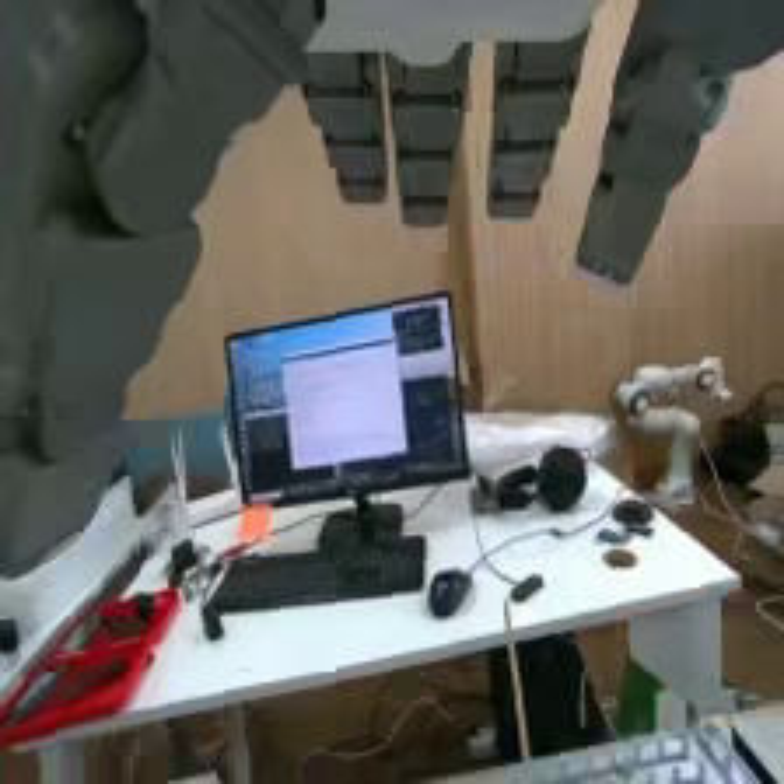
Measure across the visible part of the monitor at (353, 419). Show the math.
Physical span ≈ 53.0 cm
Edge pixels: (237, 431), (460, 409)
Apparent span = √((460 − 237)² + (431 − 409)²) = 224 px
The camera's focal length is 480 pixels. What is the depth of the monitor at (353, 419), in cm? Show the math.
Distance = focal length × physical span ÷ apparent span = 480 × 53.0 ÷ 224 = 113.6 cm
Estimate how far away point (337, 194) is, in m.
2.659
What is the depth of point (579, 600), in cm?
81.2
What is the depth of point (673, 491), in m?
2.608
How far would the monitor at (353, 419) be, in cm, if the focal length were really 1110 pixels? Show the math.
Distance = focal length × physical span ÷ apparent span = 1110 × 53.0 ÷ 224 = 262.6 cm
